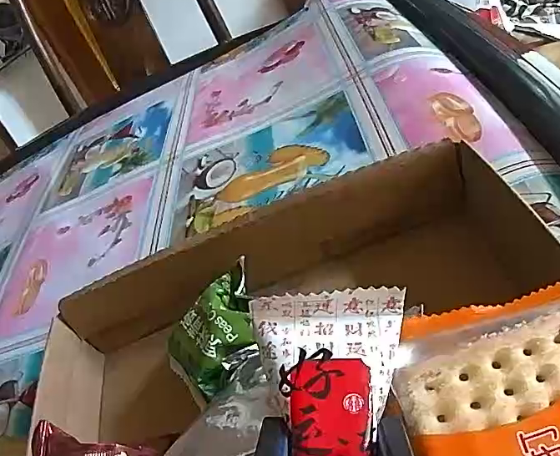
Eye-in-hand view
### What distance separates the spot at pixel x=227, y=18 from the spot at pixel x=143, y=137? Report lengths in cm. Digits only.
120.7

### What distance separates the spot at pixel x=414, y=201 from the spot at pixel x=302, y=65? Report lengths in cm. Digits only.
22.9

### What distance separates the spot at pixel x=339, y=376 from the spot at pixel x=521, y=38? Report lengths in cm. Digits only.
132.5

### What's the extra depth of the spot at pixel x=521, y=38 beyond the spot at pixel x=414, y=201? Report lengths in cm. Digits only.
94.6

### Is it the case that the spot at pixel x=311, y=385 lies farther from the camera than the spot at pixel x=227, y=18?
no

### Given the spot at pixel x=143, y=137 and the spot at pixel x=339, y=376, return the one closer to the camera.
spot at pixel x=339, y=376

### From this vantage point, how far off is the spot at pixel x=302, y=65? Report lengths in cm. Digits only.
40.9

